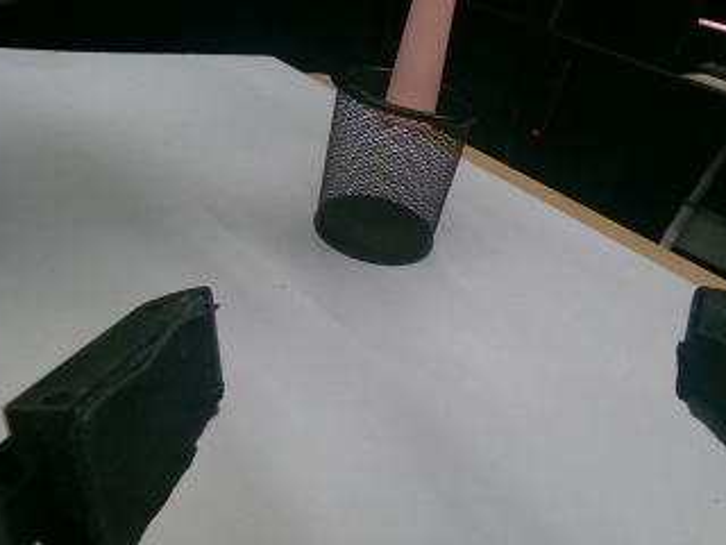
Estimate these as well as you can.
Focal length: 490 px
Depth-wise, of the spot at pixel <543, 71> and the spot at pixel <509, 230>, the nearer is the spot at pixel <509, 230>.
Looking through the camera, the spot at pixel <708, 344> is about 7.5cm away.
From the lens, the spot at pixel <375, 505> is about 17.9cm away.
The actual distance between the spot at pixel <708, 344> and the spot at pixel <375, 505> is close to 13.7cm.
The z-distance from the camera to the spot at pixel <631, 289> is 34.8cm.
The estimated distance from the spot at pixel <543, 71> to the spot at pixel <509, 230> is 164.6cm.
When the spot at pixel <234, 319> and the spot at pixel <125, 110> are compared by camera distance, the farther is the spot at pixel <125, 110>.
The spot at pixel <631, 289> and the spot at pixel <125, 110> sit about 42.8cm from each other.
